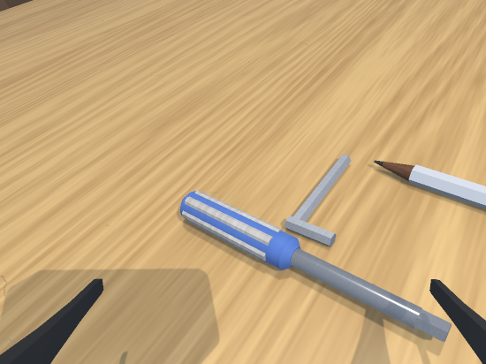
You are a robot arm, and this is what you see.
The remaining forward travel before the fingers are even with the hex key at (x=313, y=202) is 2.6 inches.
To be level with the screwdriver at (x=290, y=254), the gripper must still advance 1.3 inches.
The lateral offset of the hex key at (x=313, y=202) from the gripper fingertips is 0.9 inches to the right.
In the pointing direction, the distance still to close between the jaws and the pencil at (x=471, y=193) is 2.3 inches.
